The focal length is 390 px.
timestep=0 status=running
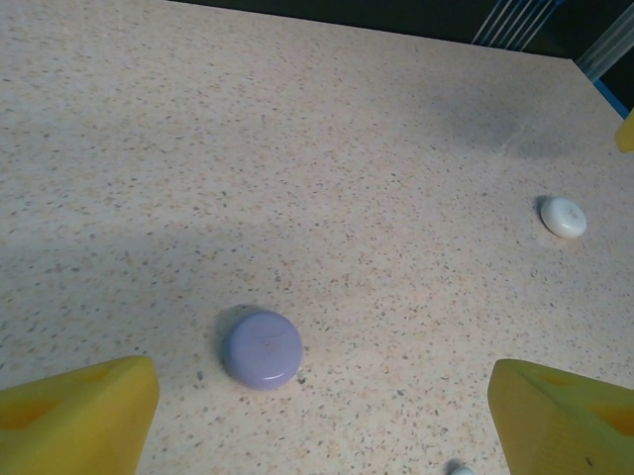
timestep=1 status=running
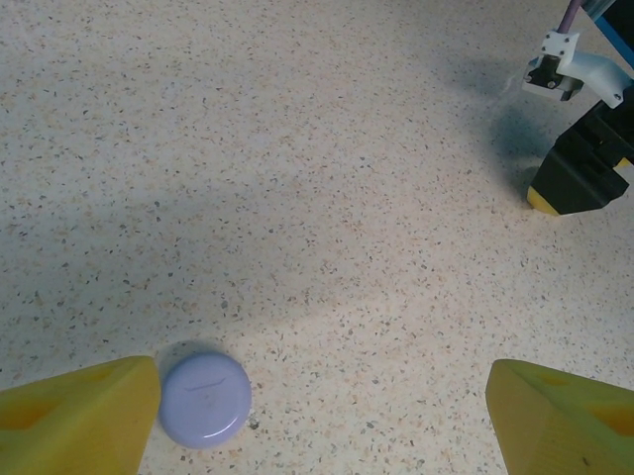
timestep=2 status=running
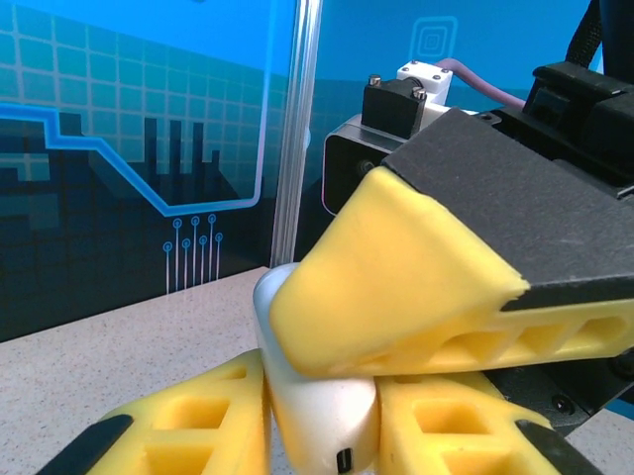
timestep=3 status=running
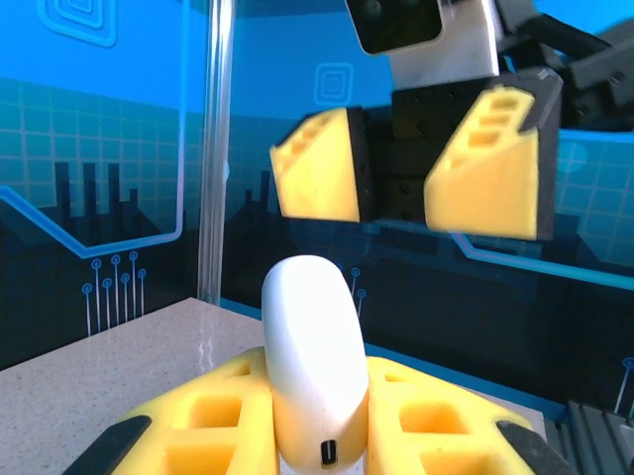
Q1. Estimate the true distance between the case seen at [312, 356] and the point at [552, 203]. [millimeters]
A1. 110

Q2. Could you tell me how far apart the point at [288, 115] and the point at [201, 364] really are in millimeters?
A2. 486

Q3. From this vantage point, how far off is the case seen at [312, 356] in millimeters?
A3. 70

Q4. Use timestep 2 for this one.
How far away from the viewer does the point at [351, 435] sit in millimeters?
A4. 69

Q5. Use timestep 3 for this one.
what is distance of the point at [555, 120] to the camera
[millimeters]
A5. 125

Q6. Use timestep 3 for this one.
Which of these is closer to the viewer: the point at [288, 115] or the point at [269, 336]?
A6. point at [269, 336]

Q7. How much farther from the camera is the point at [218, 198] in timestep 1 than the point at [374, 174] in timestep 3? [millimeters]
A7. 67

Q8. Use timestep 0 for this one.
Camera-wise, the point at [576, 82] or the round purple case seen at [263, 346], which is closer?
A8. round purple case seen at [263, 346]

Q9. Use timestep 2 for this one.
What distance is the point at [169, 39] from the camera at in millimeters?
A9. 572

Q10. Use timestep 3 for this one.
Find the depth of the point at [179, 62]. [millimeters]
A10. 737

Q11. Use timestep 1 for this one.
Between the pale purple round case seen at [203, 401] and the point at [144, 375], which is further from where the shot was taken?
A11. pale purple round case seen at [203, 401]

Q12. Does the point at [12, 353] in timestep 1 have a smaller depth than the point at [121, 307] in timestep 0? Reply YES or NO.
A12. YES

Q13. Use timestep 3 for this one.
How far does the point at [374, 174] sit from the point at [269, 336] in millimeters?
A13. 150

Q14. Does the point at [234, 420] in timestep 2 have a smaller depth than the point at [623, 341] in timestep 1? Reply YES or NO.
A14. YES

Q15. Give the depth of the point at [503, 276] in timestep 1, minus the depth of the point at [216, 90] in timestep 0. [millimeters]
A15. -51

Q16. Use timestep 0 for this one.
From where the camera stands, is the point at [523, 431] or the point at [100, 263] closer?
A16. point at [523, 431]

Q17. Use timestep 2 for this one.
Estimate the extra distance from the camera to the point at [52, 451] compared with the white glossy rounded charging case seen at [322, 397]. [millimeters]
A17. 280

